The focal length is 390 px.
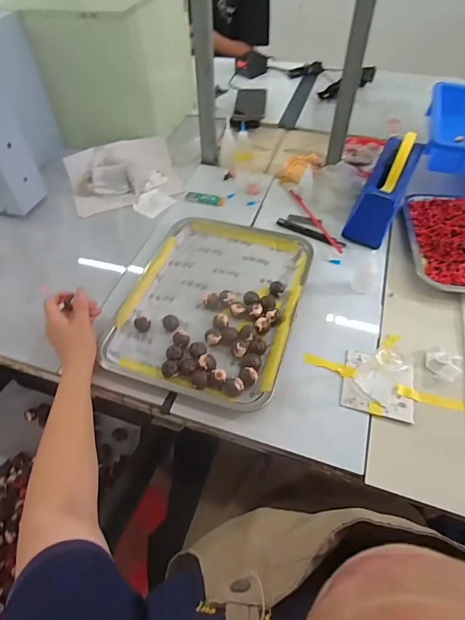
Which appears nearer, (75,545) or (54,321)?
(75,545)

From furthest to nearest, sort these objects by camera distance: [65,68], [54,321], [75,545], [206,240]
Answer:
[65,68] > [206,240] > [54,321] > [75,545]

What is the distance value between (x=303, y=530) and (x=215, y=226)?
0.548m

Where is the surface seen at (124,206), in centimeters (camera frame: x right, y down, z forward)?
(-22.6, -21.5, 79.7)

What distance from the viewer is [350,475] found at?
1.536 feet

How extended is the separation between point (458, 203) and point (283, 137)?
46.2 cm

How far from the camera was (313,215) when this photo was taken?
2.509 feet

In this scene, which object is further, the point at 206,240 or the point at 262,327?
the point at 206,240

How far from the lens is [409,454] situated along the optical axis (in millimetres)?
479

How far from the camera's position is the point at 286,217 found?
76.4 cm

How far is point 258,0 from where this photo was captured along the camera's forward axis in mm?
1423

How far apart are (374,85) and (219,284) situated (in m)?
0.892

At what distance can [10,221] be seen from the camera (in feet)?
2.542

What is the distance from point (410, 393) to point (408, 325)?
0.424 ft

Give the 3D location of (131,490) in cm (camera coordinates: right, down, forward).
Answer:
(-17.6, 31.3, 65.8)

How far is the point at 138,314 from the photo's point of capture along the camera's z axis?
61.0 centimetres

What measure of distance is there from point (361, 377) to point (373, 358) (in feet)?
0.121

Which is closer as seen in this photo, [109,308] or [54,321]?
[54,321]

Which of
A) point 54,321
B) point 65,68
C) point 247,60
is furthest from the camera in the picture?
point 247,60

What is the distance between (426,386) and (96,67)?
87.0 cm

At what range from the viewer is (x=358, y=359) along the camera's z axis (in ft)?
1.832

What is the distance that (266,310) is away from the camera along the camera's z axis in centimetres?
59.9

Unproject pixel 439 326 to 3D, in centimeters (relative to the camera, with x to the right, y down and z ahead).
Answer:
(31.1, 2.5, 60.3)
